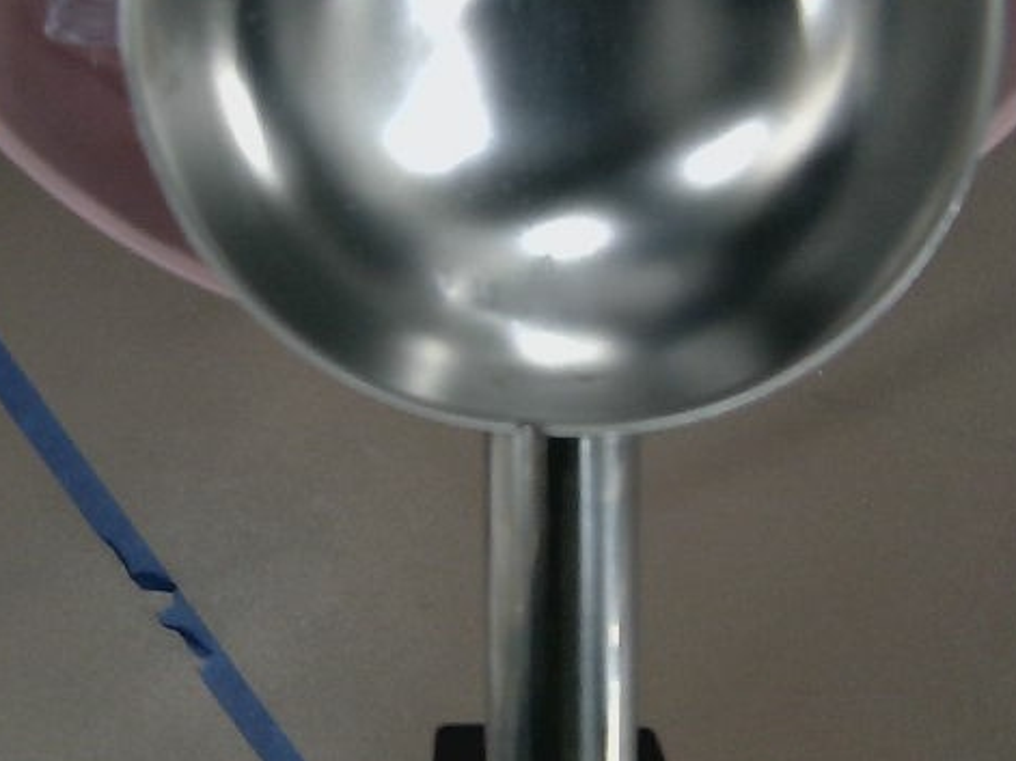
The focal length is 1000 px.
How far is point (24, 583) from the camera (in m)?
0.27
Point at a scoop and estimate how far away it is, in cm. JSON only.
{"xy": [561, 61], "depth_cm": 11.7}
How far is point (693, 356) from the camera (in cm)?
11.4
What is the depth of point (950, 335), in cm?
23.5
